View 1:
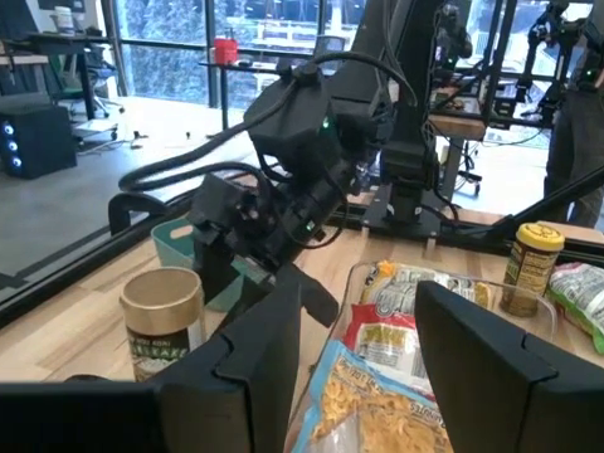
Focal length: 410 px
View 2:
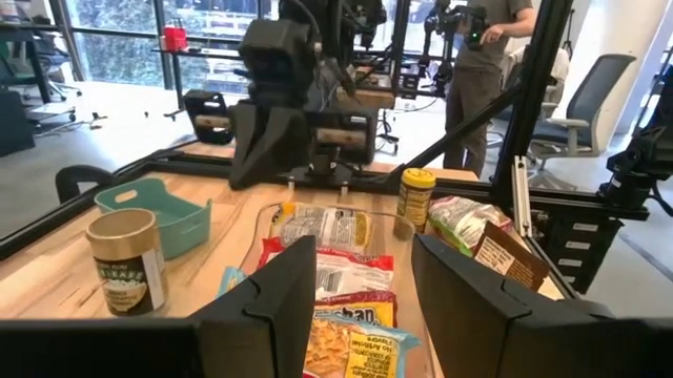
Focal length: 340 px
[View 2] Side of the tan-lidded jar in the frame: left.
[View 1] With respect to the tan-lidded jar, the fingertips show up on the right side of the frame.
